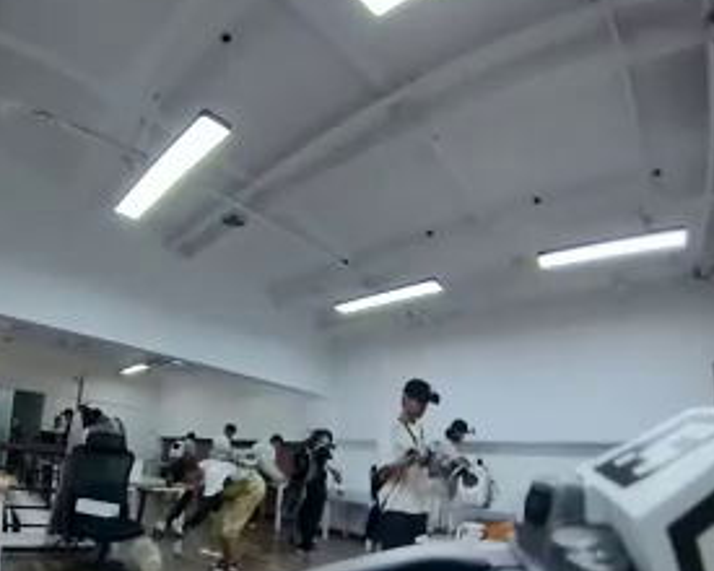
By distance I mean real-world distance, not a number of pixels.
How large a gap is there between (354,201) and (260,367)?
87.23 inches

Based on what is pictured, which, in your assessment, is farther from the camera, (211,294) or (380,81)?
(211,294)

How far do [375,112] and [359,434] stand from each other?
3.778 metres

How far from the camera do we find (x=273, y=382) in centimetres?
473.3

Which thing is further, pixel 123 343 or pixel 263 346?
pixel 263 346

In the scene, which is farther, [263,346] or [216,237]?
[263,346]

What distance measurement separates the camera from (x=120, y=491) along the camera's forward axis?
216.5cm

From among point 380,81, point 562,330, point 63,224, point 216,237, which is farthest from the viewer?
point 562,330

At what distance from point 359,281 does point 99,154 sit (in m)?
3.010

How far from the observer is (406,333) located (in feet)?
17.437

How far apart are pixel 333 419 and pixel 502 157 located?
3738 millimetres

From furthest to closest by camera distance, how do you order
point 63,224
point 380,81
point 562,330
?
point 562,330
point 63,224
point 380,81

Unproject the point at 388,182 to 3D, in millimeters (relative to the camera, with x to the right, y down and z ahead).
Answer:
(276, -873, 3575)

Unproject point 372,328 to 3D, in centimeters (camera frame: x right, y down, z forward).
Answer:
(22.3, 58.0, 558.0)

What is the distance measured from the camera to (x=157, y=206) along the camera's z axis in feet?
11.819

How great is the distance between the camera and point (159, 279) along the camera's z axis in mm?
3831

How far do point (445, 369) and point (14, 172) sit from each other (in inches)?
200.65

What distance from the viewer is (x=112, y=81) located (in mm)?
2500

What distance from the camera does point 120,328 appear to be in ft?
10.802

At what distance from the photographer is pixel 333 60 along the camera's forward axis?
2645 mm

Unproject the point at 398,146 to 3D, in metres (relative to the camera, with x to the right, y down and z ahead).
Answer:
(0.341, -1.077, 3.247)

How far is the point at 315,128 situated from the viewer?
3.122 m

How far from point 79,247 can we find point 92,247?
133 millimetres
